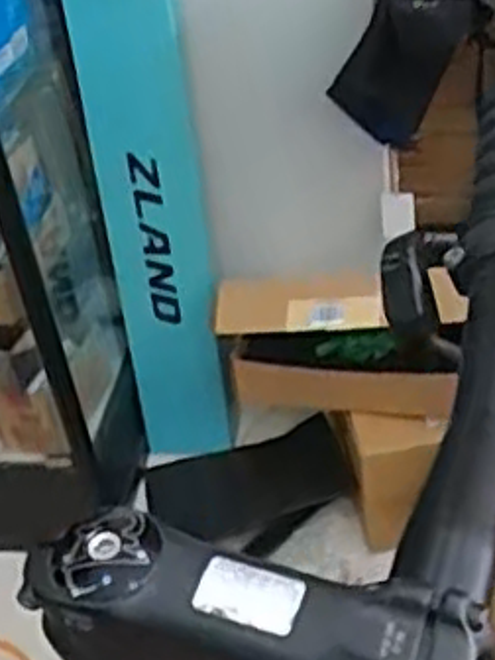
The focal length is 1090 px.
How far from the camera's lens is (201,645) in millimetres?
303

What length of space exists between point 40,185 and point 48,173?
0.116 feet

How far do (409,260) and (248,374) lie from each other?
54.64 inches

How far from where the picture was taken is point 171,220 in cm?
180.8

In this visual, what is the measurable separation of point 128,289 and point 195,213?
0.630ft

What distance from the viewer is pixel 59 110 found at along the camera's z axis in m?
1.76

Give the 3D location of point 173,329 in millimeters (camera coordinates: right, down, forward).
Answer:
(-127, -2, 1902)

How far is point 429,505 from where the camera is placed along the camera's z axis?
13.40 inches

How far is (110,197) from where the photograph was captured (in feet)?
5.97

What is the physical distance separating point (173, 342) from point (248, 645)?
162.2cm

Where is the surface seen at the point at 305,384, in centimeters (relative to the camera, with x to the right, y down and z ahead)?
(9.9, 9.2, 186.9)

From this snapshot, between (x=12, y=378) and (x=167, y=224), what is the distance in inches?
14.20

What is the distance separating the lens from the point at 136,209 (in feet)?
5.94

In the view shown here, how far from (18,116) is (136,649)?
1.38 metres

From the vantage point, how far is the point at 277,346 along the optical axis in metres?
1.74

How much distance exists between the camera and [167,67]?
1.67 metres

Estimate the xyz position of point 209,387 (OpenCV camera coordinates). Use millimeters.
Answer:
(-67, 102, 1943)

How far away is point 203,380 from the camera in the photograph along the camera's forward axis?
1.94m
